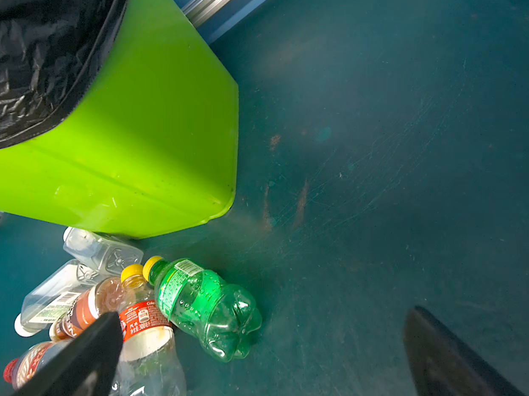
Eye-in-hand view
Is the straight-line distance between the gripper's fingertips and the green bottle at pixel 210,306 at most 0.5m? Answer yes or no.
Answer:
Yes
Relative to the gripper, is the yellow cap at pixel 131,271 on the right or the left in this photo?
Answer:
left
